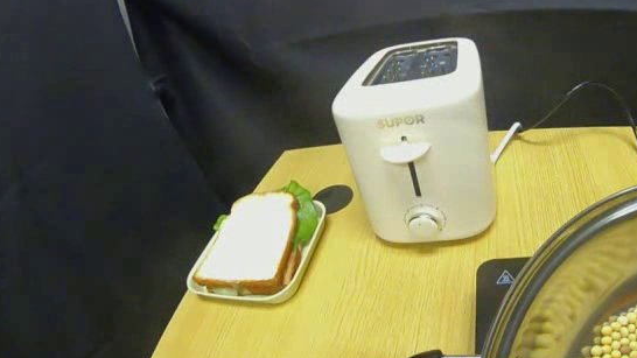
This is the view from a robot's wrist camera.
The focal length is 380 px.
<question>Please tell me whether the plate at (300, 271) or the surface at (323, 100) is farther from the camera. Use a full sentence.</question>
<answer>In terms of distance to the camera, between the plate at (300, 271) and the surface at (323, 100) the larger belongs to the surface at (323, 100).</answer>
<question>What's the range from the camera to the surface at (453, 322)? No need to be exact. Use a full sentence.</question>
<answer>The surface at (453, 322) appears at a camera distance of 23 centimeters.</answer>
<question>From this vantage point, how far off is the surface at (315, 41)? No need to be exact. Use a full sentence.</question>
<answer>The camera sees the surface at (315, 41) at a depth of 51 centimeters.</answer>
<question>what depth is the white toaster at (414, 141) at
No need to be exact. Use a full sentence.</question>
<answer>The camera depth at the white toaster at (414, 141) is 25 centimeters.</answer>
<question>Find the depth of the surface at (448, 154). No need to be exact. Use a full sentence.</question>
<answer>The camera is separated from the surface at (448, 154) by 25 centimeters.</answer>
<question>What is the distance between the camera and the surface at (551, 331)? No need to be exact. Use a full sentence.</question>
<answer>Seen from the camera, the surface at (551, 331) lies at a depth of 14 centimeters.</answer>
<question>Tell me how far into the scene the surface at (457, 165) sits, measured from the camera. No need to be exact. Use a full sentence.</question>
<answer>From the viewpoint of this photo, the surface at (457, 165) is 25 centimeters away.</answer>
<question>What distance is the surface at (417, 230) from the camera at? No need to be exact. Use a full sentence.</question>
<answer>The surface at (417, 230) is at a depth of 29 centimeters.</answer>
